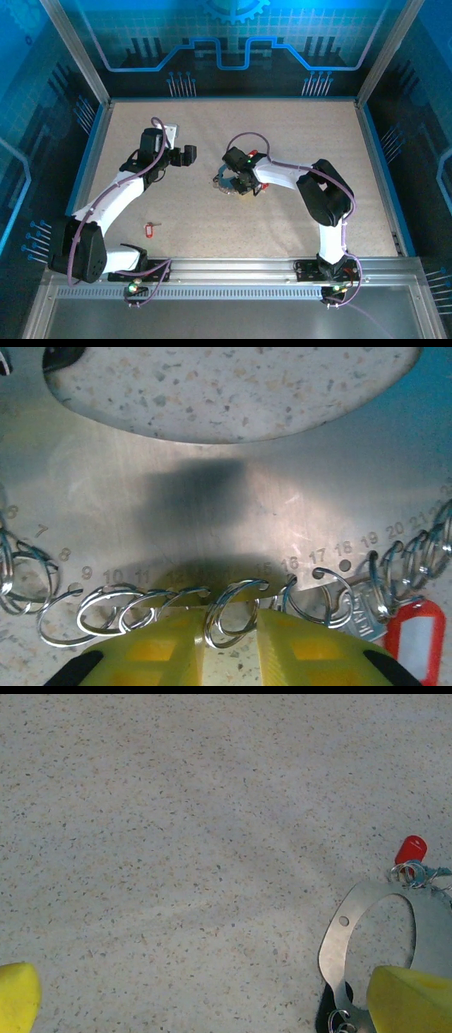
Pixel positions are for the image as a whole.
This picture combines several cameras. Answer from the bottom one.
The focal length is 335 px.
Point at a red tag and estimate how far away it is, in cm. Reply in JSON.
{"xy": [411, 850], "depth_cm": 32.4}
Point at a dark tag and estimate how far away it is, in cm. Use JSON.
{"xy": [327, 1015], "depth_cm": 24.9}
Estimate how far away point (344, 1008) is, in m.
0.253
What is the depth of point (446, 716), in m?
0.436
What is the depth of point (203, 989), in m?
0.245
